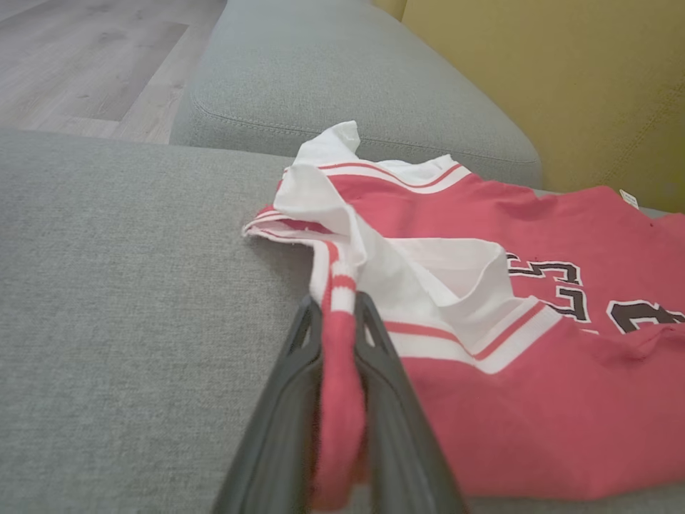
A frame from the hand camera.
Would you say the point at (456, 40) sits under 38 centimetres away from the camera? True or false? false
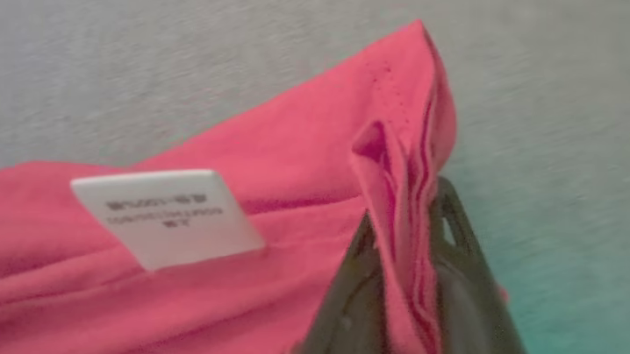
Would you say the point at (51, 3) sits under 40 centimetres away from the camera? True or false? true
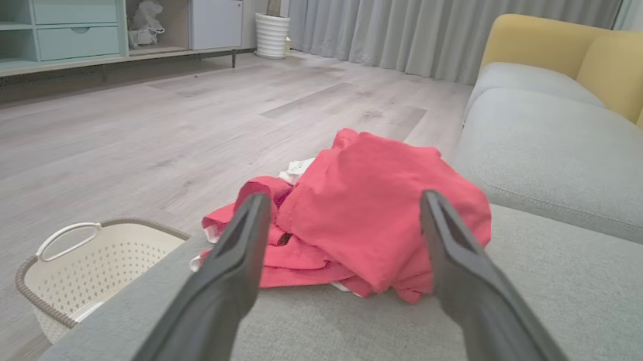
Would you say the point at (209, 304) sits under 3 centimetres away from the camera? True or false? false
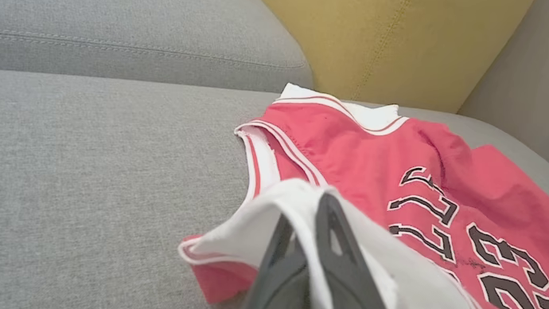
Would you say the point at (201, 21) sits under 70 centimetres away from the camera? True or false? true
